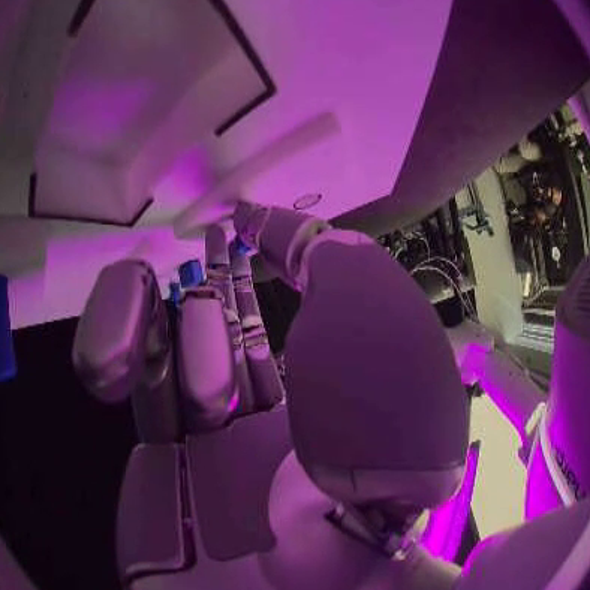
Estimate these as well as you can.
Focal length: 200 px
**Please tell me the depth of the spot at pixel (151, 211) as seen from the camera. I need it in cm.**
8.8

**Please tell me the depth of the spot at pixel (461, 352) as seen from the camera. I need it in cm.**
37.6

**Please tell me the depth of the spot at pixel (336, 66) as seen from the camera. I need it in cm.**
5.2

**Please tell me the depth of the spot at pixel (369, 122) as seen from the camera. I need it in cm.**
8.5

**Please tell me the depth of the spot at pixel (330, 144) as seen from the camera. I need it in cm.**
9.4

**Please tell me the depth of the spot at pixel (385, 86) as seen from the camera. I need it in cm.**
6.4

